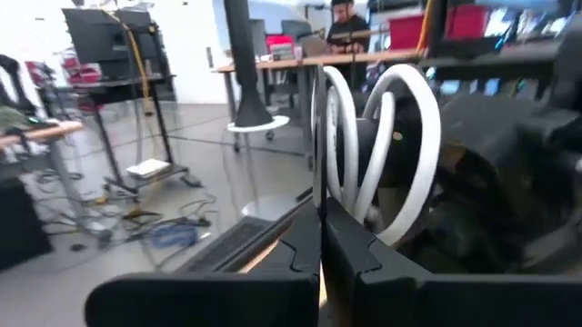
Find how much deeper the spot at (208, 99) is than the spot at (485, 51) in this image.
Approximately 5.01 metres
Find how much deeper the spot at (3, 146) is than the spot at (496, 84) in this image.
Approximately 0.83 metres
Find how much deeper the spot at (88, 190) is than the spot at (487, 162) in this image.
Approximately 2.64 metres
